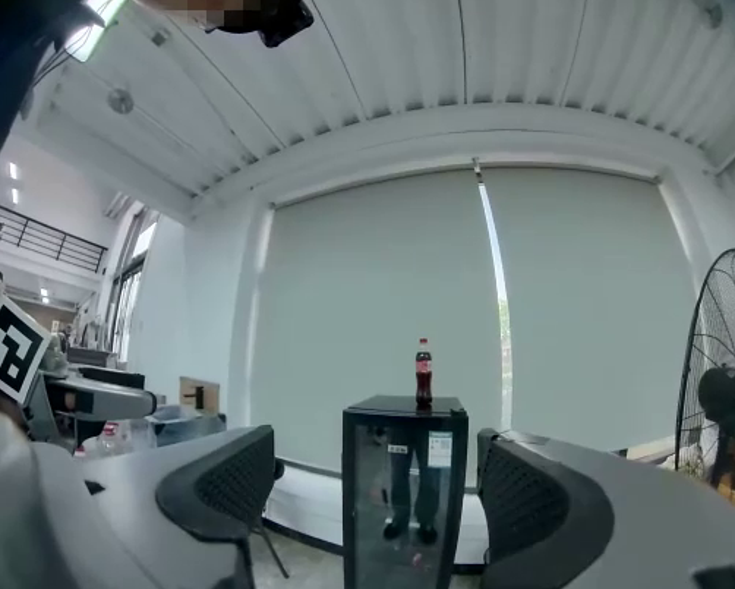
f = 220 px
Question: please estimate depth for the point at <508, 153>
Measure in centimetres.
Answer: 126.1 centimetres from the camera.

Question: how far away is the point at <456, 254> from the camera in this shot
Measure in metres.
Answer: It's roughly 1.264 metres from the lens.

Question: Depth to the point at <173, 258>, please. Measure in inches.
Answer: Close to 78.9 inches.

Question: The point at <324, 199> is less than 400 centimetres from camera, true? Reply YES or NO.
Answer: YES.

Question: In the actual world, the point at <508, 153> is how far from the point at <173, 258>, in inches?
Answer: ~126.9 inches

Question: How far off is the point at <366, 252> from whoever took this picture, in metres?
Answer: The camera is 1.450 metres from the point at <366, 252>.

